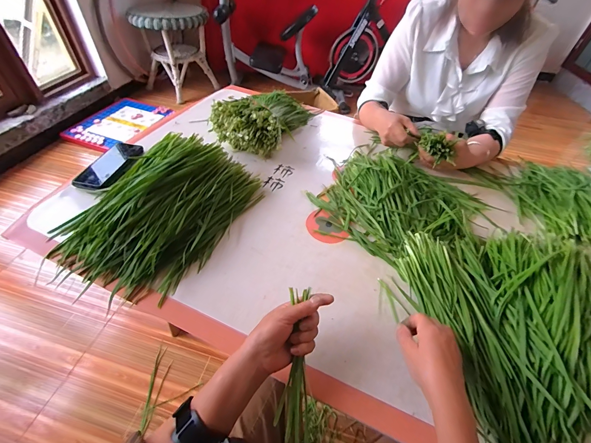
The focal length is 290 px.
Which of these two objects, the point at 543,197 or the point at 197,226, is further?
the point at 543,197

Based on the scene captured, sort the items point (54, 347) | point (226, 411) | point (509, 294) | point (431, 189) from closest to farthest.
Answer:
point (226, 411)
point (509, 294)
point (431, 189)
point (54, 347)

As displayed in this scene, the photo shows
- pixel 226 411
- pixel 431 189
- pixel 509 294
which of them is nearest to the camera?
pixel 226 411

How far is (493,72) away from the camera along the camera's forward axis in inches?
31.17

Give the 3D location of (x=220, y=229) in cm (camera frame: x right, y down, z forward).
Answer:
(-14.8, 1.6, 56.9)

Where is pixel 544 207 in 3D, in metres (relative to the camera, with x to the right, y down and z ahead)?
(0.576, -0.033, 0.663)

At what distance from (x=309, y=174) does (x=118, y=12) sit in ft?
7.427

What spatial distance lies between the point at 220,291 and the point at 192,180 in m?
0.226

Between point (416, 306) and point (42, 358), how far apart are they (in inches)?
51.32

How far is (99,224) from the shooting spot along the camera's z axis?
50.4 centimetres

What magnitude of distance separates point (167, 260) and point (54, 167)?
1.712 m

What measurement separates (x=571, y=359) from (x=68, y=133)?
239.5 cm

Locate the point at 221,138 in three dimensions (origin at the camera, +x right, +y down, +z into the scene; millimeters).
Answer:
(-188, -210, 727)

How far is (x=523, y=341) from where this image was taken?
1.379ft

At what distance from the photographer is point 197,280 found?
1.650 ft

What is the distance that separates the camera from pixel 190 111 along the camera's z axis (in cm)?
85.5

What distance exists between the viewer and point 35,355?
3.402 ft

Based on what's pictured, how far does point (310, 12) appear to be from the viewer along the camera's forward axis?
2.174 meters

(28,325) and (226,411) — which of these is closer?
(226,411)

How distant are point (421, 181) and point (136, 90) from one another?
2.429 m

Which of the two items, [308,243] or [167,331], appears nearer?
[308,243]

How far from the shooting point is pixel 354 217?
61.6 cm

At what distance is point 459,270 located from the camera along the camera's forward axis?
50.9 centimetres
